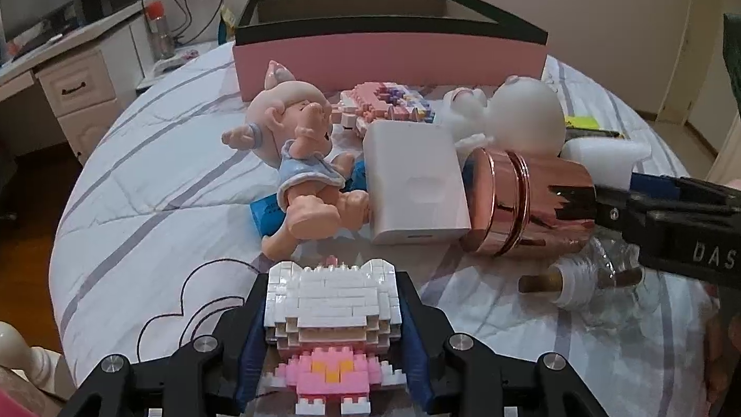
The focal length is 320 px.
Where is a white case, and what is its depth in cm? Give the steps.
Pixel: (416, 190)
Endpoints: (367, 186), (461, 175)
Size in pixels = sqrt((461 - 367)**2 + (186 - 175)**2) = 95 px
True size ~ 3.9 cm
Depth = focal length * true size / size in pixels = 320 * 3.9 / 95 = 13.1 cm
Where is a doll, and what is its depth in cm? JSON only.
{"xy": [306, 163], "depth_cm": 11.6}
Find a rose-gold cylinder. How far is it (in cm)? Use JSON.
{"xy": [526, 205], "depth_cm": 10.1}
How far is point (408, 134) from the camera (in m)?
0.131
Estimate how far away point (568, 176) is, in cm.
10.3
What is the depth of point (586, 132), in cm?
15.5
